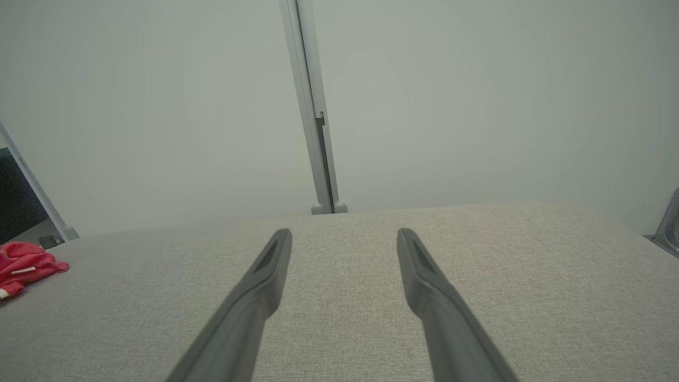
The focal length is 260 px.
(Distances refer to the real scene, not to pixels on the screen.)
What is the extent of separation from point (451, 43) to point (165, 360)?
74.5 cm

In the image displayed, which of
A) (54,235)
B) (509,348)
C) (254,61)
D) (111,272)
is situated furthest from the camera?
(54,235)

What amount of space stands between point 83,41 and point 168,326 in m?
0.842

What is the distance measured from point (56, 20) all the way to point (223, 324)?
41.10 inches

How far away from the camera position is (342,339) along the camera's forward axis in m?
0.232

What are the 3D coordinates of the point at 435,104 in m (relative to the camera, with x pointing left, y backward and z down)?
(-0.238, -0.642, -0.267)

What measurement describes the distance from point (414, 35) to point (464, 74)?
147 mm

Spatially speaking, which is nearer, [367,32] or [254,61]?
[367,32]

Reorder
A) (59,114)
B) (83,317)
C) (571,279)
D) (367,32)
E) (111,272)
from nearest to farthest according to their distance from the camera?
(571,279), (83,317), (111,272), (367,32), (59,114)

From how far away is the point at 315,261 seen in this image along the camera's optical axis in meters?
0.334

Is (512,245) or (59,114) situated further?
(59,114)

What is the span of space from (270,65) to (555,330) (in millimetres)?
724

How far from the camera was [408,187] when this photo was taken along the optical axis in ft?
2.462

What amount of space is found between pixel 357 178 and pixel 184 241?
18.47 inches

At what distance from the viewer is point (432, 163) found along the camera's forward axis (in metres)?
0.710

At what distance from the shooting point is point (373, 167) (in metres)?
0.737

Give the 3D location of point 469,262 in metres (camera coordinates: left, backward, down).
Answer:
(-0.152, -0.302, 0.058)

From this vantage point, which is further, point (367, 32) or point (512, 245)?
point (367, 32)

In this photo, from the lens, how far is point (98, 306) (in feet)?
1.014

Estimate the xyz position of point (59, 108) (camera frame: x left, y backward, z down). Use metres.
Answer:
(0.827, -0.732, -0.307)

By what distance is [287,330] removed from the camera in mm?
246

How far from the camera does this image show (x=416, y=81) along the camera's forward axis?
0.623 m

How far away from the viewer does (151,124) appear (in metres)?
0.737
